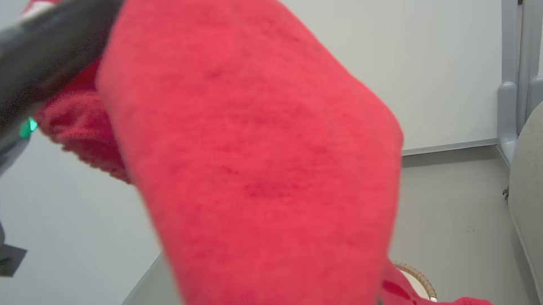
- farther from camera: pixel (93, 243) or pixel (493, 51)?
A) pixel (93, 243)
B) pixel (493, 51)
- A
- Quick check: how far is pixel (36, 73) from pixel (458, 207)?
A) 45 centimeters
B) 78 centimeters
- B
- Tell me which of pixel (36, 73) and pixel (501, 222) sits nearer to the lens.
A) pixel (36, 73)
B) pixel (501, 222)
- A
- Q: distance between pixel (37, 206) and pixel (325, 25)?
A) 44 centimeters
B) 77 centimeters
- B
- Could you estimate how far pixel (37, 206) is from the camera?
A) 125 centimeters
B) 60 centimeters
- B
